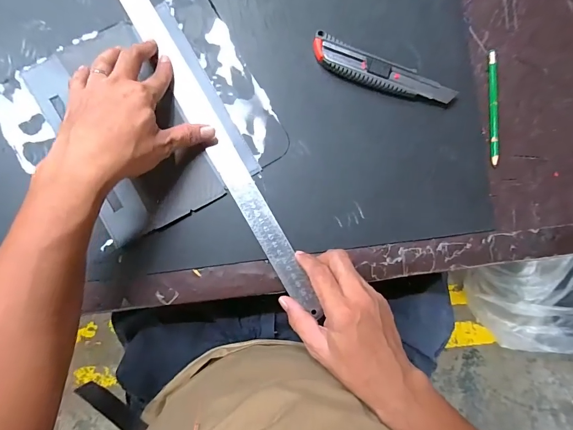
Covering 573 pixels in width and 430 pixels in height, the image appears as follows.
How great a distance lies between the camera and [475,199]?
1.286ft

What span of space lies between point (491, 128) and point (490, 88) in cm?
4.8

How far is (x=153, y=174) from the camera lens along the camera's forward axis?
1.204 ft

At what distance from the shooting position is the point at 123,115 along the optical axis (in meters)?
0.29

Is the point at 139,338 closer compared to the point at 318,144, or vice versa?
the point at 318,144

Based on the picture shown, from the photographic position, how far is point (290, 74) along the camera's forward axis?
38.7 cm

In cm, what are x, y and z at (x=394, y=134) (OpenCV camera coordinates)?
(12.4, -9.2, 39.0)

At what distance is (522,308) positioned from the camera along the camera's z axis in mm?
1002

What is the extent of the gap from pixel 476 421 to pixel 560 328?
0.43 metres

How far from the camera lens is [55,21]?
1.221 ft

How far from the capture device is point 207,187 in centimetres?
36.9

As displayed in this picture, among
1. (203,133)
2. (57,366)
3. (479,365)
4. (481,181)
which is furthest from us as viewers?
(479,365)

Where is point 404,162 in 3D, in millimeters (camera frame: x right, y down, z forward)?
(136, -61, 390)

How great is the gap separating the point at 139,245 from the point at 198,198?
7.9 centimetres

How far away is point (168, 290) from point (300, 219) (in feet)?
0.54

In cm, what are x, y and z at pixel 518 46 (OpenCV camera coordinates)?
(28.2, -20.5, 41.1)

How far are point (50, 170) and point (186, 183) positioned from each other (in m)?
0.13

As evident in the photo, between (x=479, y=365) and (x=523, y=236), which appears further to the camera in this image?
(x=479, y=365)

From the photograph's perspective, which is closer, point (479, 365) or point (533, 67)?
point (533, 67)

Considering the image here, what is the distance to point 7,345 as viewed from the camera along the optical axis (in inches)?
9.49

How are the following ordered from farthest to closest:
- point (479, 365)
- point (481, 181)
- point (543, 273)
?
1. point (479, 365)
2. point (543, 273)
3. point (481, 181)

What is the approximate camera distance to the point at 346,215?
38.1 cm

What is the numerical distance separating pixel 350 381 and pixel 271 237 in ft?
0.52
